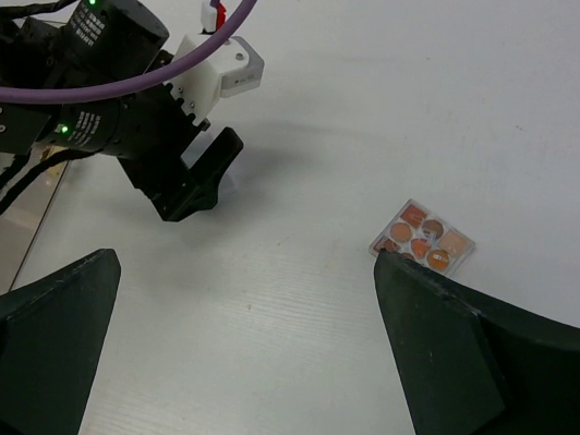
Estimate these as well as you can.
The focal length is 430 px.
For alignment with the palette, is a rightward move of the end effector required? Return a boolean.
True
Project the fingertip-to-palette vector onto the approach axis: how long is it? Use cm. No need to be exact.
15 cm
